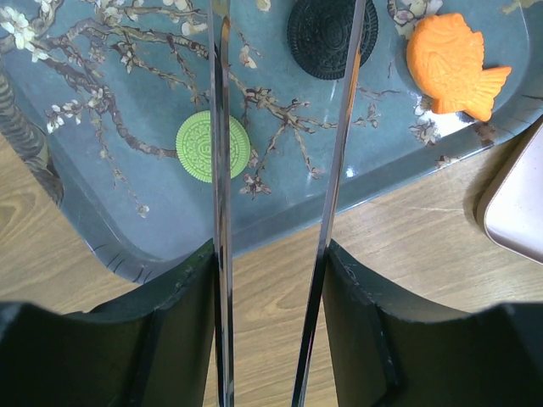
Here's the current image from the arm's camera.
### How much more must the gripper move forward for its fingers to be level with the orange fish cookie at (x=454, y=64)?
Approximately 0.077m.

### How much more must the gripper move forward for its fingers to be level with the black disc cookie at (x=327, y=30)?
Approximately 0.098m.

### How much more must the gripper move forward for its fingers to be level with the green disc cookie at (x=194, y=147)?
Approximately 0.076m.

### left or right to line up w/ the orange fish cookie at (x=454, y=64)?
Right, no doubt.

